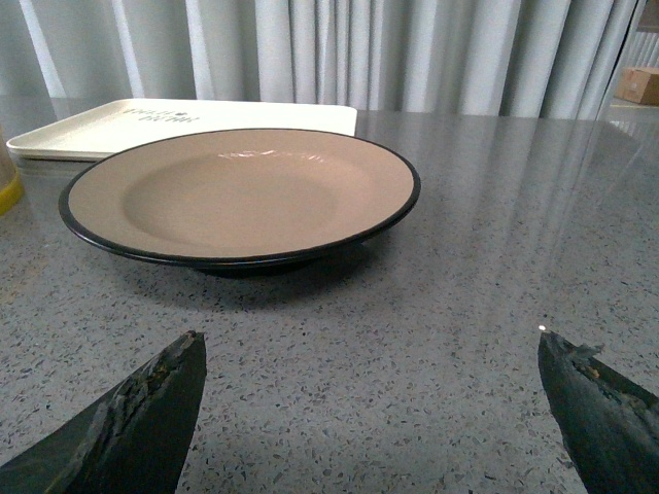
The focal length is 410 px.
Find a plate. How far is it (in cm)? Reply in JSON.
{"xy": [252, 198], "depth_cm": 30.7}
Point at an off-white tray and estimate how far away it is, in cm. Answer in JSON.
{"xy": [125, 124], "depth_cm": 57.9}
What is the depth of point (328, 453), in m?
0.153
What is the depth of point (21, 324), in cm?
21.2
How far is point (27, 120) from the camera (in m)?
0.601
